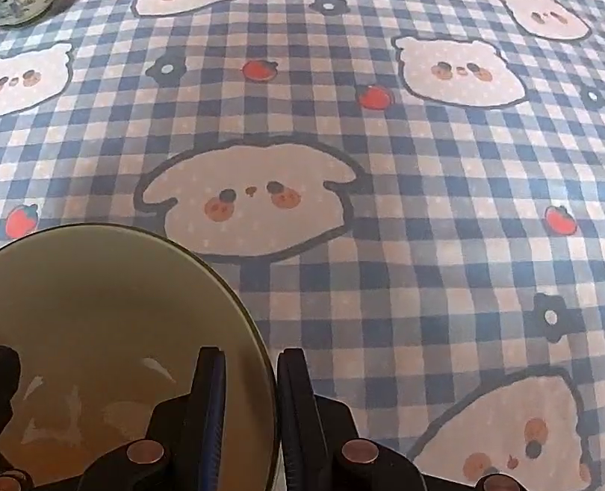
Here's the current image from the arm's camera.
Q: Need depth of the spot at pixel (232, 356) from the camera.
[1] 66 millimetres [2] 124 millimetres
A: [2] 124 millimetres
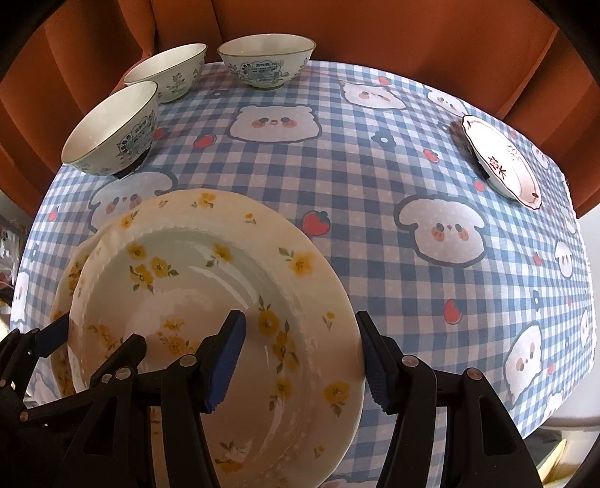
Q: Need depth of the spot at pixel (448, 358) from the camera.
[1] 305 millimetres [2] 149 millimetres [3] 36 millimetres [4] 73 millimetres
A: [2] 149 millimetres
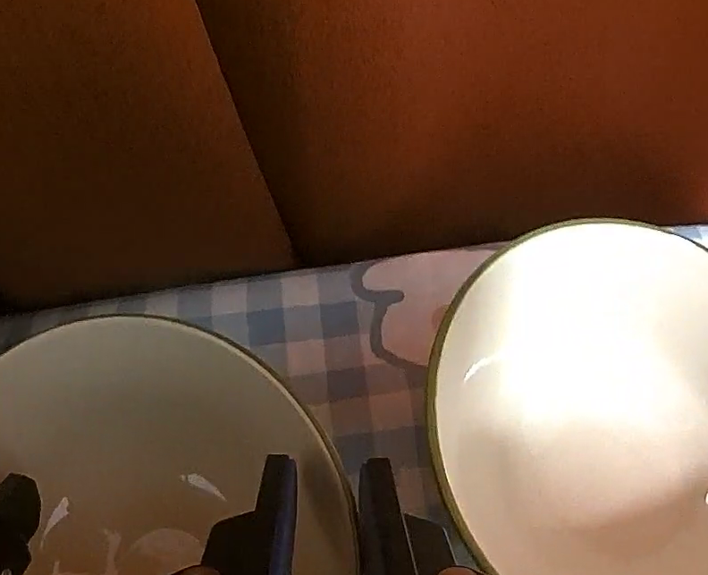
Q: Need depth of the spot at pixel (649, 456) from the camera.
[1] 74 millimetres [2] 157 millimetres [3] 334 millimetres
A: [2] 157 millimetres
